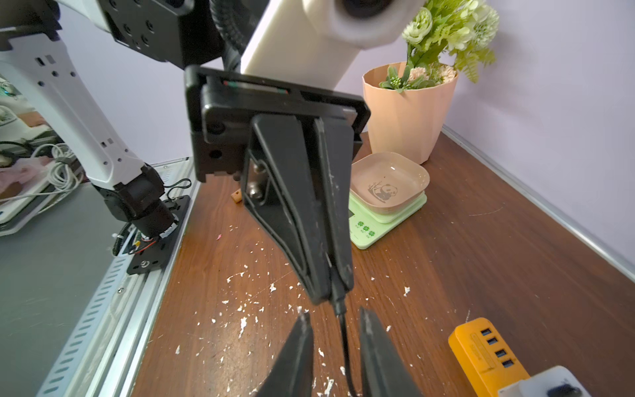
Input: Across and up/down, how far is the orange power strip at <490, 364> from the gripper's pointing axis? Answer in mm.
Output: 176 millimeters to the right; 172 millimeters down
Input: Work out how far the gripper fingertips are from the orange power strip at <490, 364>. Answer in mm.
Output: 260 millimeters
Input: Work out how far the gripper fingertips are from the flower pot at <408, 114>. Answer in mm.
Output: 438 millimeters
